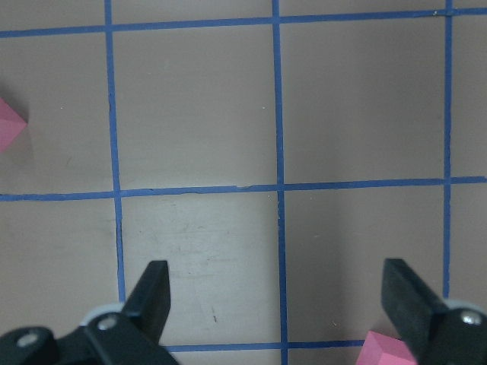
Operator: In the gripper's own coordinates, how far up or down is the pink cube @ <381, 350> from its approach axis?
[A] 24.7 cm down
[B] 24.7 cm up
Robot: [A]
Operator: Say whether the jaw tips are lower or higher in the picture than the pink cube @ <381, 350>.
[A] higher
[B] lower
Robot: [A]
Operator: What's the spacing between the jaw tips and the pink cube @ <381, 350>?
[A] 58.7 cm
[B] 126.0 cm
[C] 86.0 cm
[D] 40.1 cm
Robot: [D]
